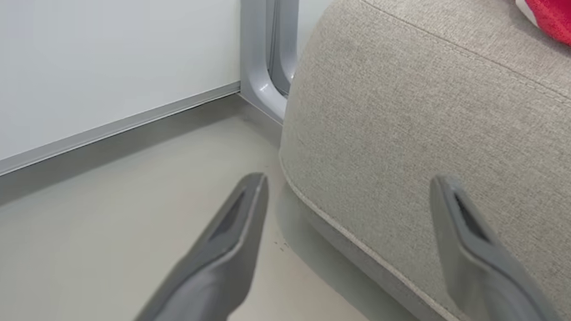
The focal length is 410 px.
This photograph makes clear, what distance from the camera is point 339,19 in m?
0.352

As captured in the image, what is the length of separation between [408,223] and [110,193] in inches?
16.13

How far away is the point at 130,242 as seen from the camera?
0.516 meters

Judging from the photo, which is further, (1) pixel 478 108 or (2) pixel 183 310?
(1) pixel 478 108

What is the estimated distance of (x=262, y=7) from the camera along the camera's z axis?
0.603 m

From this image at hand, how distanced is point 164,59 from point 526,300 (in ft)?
1.829

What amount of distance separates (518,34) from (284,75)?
0.449 m

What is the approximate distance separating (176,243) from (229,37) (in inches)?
11.92

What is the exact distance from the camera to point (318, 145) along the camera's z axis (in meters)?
0.389

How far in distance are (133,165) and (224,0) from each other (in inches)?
10.51

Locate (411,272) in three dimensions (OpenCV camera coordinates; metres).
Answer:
(0.115, 0.102, 0.360)

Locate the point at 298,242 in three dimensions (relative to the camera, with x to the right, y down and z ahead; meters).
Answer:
(0.019, 0.107, 0.536)

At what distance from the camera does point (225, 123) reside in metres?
0.712

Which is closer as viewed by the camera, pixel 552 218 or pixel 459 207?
pixel 459 207

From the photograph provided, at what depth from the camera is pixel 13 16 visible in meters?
0.422

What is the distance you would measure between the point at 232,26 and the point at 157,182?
248 mm

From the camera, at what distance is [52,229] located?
520 mm

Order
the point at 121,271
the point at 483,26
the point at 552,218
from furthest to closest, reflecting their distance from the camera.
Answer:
the point at 121,271 > the point at 483,26 > the point at 552,218

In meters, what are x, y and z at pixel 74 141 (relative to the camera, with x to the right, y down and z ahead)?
(-0.262, -0.024, 0.541)

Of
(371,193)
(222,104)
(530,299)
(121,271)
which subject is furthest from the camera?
(222,104)

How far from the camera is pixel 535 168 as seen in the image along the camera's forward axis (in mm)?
247

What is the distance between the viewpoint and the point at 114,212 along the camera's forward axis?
54.8 cm

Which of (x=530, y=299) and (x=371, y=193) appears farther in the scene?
(x=371, y=193)
